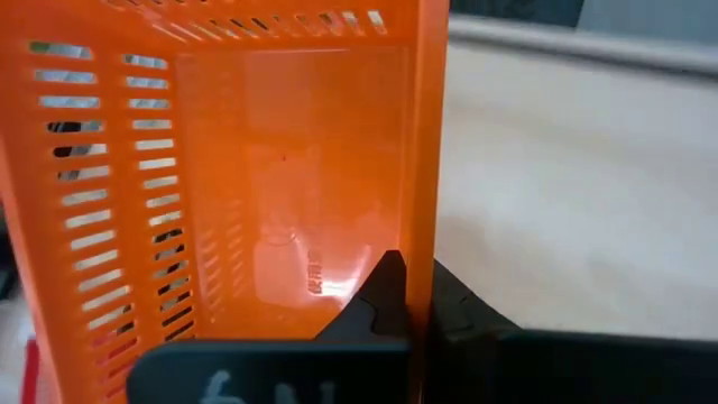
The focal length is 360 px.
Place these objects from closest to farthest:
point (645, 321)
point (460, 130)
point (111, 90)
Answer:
point (111, 90)
point (645, 321)
point (460, 130)

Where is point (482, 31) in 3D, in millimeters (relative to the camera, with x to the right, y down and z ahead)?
(98, -135, 284)

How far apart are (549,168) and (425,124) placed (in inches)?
8.56

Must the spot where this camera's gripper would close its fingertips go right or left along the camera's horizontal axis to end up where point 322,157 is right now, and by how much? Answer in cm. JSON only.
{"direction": "left", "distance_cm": 2.6}

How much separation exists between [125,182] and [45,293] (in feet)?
0.161

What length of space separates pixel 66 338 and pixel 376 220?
125 millimetres

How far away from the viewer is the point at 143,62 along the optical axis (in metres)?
0.156

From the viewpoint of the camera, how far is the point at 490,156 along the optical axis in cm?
25.9

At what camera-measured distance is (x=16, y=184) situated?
114 millimetres

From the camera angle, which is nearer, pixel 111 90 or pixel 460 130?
pixel 111 90

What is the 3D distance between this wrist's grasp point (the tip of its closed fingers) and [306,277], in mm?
79

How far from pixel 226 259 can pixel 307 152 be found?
72 millimetres

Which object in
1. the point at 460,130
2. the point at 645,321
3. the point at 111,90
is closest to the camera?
the point at 111,90

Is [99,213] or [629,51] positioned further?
[629,51]

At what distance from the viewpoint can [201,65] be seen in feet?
0.538

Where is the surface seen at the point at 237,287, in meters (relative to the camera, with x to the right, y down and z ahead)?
(-0.062, 0.043, 0.186)

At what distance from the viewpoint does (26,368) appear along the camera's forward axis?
16.35 inches

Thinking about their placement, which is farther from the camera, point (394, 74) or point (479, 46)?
point (479, 46)

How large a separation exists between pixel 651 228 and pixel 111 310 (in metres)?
0.293

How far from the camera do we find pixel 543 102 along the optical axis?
9.99 inches

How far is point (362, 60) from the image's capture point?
0.486ft

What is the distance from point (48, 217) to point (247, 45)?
0.324ft

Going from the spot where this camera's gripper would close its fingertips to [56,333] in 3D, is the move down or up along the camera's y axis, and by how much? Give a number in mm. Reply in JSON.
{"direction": "down", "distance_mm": 28}

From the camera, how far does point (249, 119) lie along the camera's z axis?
0.165 m

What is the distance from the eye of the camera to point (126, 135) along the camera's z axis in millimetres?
151

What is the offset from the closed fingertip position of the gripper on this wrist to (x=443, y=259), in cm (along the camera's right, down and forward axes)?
(5.0, 2.1, 14.9)

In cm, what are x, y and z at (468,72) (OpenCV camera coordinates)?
(8.4, -10.0, 27.6)
